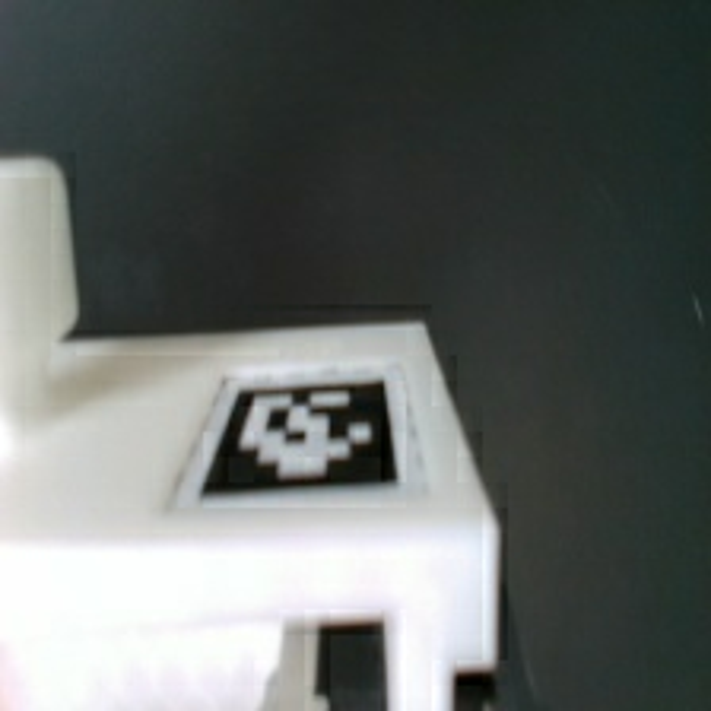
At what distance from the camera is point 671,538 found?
17.0 cm

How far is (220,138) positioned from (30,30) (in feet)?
0.14

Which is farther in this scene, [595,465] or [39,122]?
[595,465]

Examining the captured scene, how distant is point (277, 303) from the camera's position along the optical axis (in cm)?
13.7

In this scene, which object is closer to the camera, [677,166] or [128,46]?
[128,46]

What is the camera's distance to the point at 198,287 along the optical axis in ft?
0.43

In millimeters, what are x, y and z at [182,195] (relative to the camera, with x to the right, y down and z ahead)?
(-45, -22, 128)

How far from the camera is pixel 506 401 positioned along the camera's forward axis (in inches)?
6.00

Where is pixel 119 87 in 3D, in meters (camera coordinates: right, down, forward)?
(-0.058, -0.035, 0.121)

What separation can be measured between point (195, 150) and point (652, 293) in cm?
13.4

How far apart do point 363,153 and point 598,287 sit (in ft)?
0.24

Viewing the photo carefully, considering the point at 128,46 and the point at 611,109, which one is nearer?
the point at 128,46

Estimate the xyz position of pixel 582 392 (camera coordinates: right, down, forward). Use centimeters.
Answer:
(6.9, 0.7, 15.5)

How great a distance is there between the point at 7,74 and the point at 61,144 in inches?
0.55

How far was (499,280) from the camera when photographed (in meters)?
0.14

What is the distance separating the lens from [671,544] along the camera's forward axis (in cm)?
17.1

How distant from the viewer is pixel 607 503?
164 millimetres

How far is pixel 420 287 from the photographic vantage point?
14.2cm

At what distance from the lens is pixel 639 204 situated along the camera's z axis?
0.480 ft

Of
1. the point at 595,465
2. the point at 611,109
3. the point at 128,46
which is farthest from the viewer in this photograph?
the point at 595,465

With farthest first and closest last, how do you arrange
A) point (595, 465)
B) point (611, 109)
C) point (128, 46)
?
point (595, 465) > point (611, 109) > point (128, 46)

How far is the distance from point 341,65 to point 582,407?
94 millimetres
